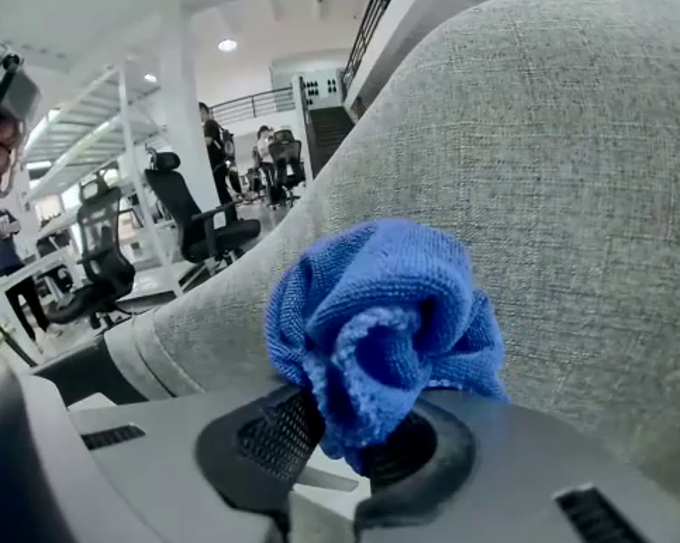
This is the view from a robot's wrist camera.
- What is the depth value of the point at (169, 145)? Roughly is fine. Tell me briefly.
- The camera is separated from the point at (169, 145) by 142cm.
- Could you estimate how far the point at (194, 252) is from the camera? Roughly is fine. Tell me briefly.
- The depth of the point at (194, 252) is 130cm.
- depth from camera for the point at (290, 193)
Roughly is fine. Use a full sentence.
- In this image, the depth of the point at (290, 193) is roughly 368cm.
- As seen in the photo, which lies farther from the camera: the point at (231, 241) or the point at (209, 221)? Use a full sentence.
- Of the point at (231, 241) and the point at (209, 221), the camera is farther from the point at (231, 241).
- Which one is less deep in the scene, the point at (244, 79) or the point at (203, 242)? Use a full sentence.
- Of the point at (244, 79) and the point at (203, 242), the shallower in depth is the point at (203, 242).
